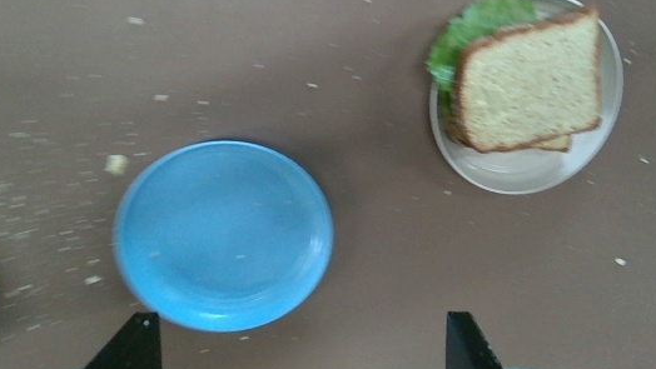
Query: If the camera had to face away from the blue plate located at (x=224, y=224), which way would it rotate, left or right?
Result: right
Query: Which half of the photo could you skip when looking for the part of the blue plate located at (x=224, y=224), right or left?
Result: right
